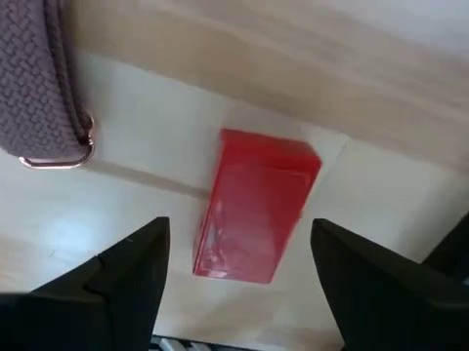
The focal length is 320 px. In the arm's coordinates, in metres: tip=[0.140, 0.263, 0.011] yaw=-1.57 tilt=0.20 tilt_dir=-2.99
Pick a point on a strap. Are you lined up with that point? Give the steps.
Strap: at (6, 38)
Spot straight below the gripper: (240, 216)
Offset right in the picture ≈ -0.062 m
Offset up in the picture ≈ 0.061 m
Picture right, in the arm's axes = (cos(yaw), sin(yaw)) = (cos(-1.57), sin(-1.57)) = (0.001, -1.000)
Picture up, in the arm's axes = (-sin(yaw), cos(yaw)) = (1.000, 0.001)
Move = offset right × picture right + offset up × picture up = -0.062 × (0.001, -1.000) + 0.061 × (1.000, 0.001) = (0.061, 0.062) m
Target = tip + move = (0.140, 0.263) + (0.061, 0.062) = (0.201, 0.325) m
Length of the move = √(0.061² + 0.062²) = 0.087 m
Lined up (within 0.02 m)? 0.087 ≥ 0.02, so no
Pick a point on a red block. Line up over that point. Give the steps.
Red block: at (268, 166)
Spot straight below the gripper: (240, 216)
Offset right in the picture ≈ 0.008 m
Offset up in the picture ≈ 0.020 m
Picture right, in the arm's axes = (cos(yaw), sin(yaw)) = (cos(-1.57), sin(-1.57)) = (0.001, -1.000)
Picture up, in the arm's axes = (-sin(yaw), cos(yaw)) = (1.000, 0.001)
Move = offset right × picture right + offset up × picture up = 0.008 × (0.001, -1.000) + 0.020 × (1.000, 0.001) = (0.020, -0.008) m
Target = tip + move = (0.140, 0.263) + (0.020, -0.008) = (0.160, 0.255) m
Length of the move = √(0.020² + (-0.008)²) = 0.022 m
Lined up already (within 0.02 m)? 0.022 ≥ 0.02, so no
